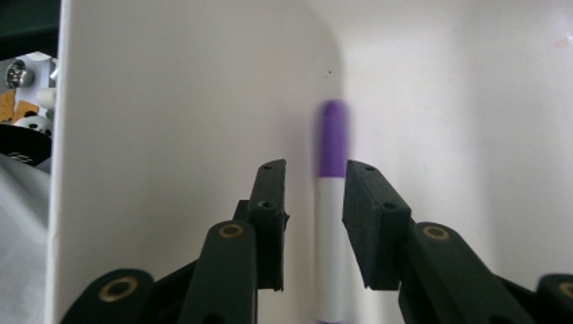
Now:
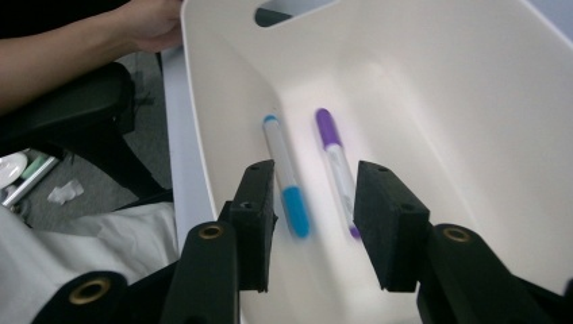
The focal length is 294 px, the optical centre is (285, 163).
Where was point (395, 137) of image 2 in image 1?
[545, 188]
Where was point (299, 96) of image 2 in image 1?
[378, 57]
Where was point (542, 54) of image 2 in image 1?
out of view
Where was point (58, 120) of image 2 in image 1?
[18, 34]
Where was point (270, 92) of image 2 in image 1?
[328, 43]
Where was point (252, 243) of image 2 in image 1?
on the gripper
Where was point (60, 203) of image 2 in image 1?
hidden
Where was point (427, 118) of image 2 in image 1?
out of view
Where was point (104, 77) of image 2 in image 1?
out of view
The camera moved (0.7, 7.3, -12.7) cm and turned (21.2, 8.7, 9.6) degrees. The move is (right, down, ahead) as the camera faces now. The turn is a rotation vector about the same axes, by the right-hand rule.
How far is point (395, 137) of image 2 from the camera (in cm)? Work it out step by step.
Match in image 1: (545, 188)
Lens distortion: small
Corrected for the turn = (545, 188) rotated by (-21.2, -8.7, -9.6) degrees = (498, 256)
Parallax in y = 256 − 137 = 119 px
Pixels from centre = 256 − 163 = 93 px
Depth = (focal length × move down − pixels from centre × move ahead) / parallax = (294 × 7.3 − 93 × (-12.7)) / 119 = (2146.2 − (-1181.1)) / 119 = 3327.3 / 119 = 28.0 cm
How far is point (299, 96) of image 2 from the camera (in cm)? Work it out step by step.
Match in image 1: (378, 57)
Lens distortion: small
Corrected for the turn = (378, 57) rotated by (-21.2, -8.7, -9.6) degrees = (318, 162)
Parallax in y = 162 − 96 = 66 px
Pixels from centre = 162 − 163 = -1 px
Depth = (focal length × move down − pixels from centre × move ahead) / parallax = (294 × 7.3 − (-1) × (-12.7)) / 66 = (2146.2 − 12.7) / 66 = 2133.5 / 66 = 32.3 cm
